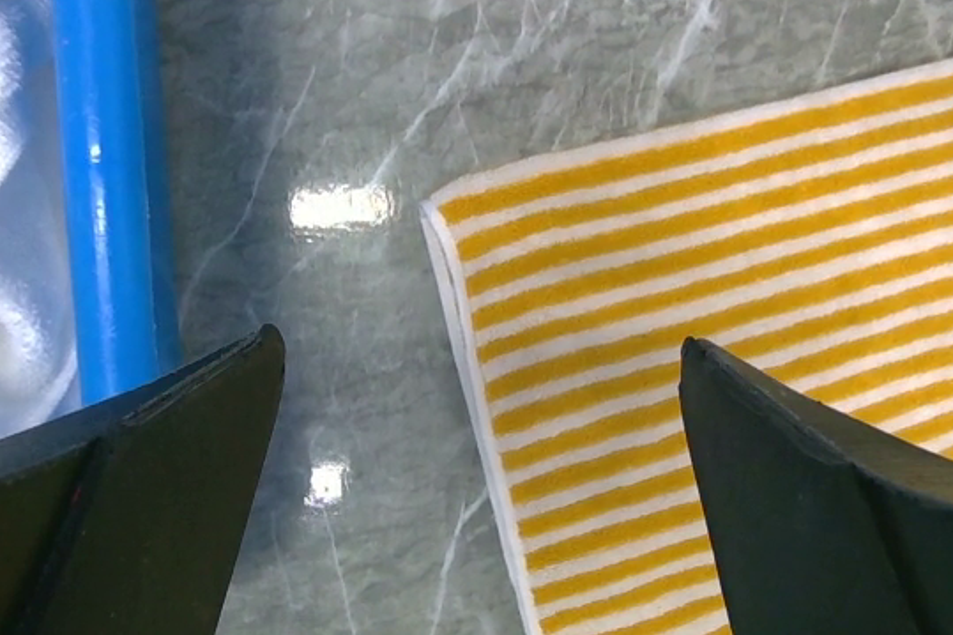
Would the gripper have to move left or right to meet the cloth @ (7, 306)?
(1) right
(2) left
(2) left
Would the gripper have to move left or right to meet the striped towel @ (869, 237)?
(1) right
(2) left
(1) right
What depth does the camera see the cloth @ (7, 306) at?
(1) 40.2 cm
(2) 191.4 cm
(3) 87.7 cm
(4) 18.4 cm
(4) 18.4 cm
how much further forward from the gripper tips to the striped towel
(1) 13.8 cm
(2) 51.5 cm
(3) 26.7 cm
(1) 13.8 cm
